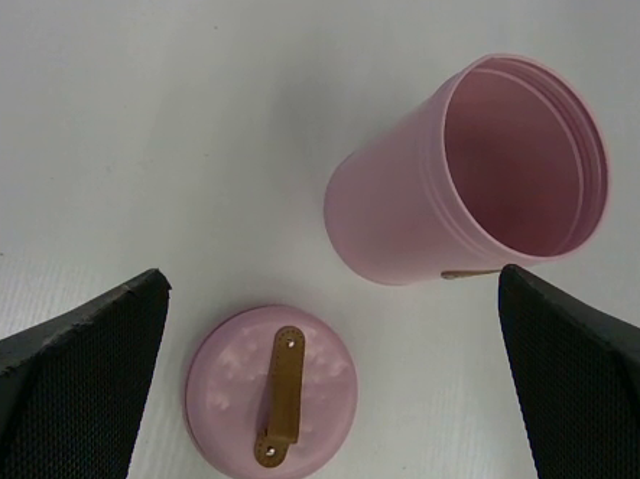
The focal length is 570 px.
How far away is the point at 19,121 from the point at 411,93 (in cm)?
27.3

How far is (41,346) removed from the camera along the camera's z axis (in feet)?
0.31

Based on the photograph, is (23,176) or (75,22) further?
(75,22)

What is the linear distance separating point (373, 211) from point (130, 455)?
220mm

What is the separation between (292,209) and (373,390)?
13.5 cm

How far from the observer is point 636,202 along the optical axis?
1.624 feet

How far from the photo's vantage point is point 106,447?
0.11 m

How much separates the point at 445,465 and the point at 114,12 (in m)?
0.38

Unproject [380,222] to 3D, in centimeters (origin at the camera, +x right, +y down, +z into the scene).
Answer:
(3.4, -1.0, 32.0)

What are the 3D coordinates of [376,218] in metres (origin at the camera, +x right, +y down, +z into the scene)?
(0.032, -0.012, 0.324)

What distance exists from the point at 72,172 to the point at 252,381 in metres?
0.17

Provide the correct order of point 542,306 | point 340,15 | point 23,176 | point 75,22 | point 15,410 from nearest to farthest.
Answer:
point 15,410
point 542,306
point 23,176
point 75,22
point 340,15

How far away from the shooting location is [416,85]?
438 mm

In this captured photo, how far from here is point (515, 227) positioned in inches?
13.49

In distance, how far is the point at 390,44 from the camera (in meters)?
0.44

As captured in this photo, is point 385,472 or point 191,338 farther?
point 385,472

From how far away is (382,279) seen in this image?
0.38 m

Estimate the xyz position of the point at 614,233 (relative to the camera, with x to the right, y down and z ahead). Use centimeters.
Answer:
(25.5, -0.6, 48.1)

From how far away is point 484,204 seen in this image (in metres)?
0.38

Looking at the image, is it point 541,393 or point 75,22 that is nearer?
point 541,393

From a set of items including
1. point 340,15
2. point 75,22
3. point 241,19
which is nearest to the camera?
point 75,22

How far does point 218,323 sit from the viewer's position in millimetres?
362

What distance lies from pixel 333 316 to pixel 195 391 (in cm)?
10.4
